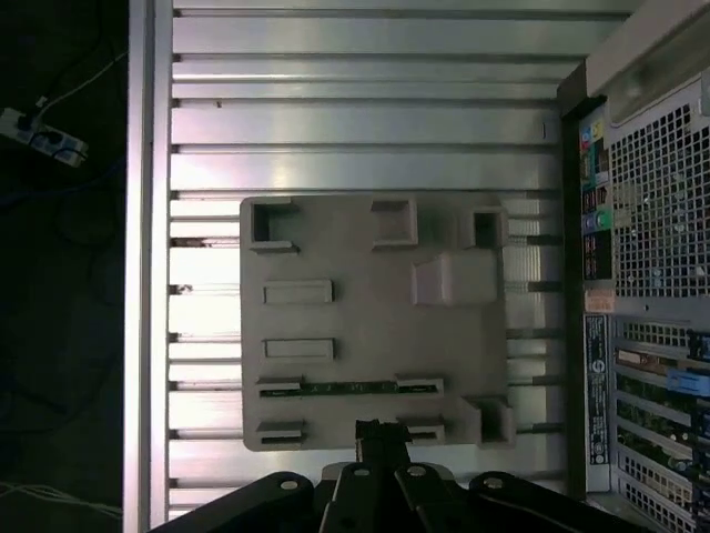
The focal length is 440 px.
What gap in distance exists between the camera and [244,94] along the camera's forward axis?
0.374m

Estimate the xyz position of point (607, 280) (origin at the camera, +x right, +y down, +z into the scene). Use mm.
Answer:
(187, 5, 322)

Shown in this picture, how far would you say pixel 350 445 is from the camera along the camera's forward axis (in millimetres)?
355

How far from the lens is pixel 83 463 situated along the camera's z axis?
1.146 meters

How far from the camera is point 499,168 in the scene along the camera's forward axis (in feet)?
1.227

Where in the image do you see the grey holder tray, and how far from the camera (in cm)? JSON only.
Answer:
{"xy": [366, 322], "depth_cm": 35.8}

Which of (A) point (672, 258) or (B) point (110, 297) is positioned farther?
(B) point (110, 297)

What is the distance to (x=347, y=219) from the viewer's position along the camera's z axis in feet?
1.188

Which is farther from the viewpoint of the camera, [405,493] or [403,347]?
[403,347]

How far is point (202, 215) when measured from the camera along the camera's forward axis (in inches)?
14.54

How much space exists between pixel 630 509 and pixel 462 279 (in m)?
0.249

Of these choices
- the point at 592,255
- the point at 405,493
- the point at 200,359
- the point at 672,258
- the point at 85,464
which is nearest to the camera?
the point at 405,493

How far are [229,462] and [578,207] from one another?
0.354 meters

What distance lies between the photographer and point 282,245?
1.061 ft

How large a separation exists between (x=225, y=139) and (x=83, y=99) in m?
1.094

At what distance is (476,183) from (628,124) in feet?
0.379

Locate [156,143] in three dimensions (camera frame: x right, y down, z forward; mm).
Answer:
(-166, -109, 369)

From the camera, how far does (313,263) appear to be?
36.0 cm
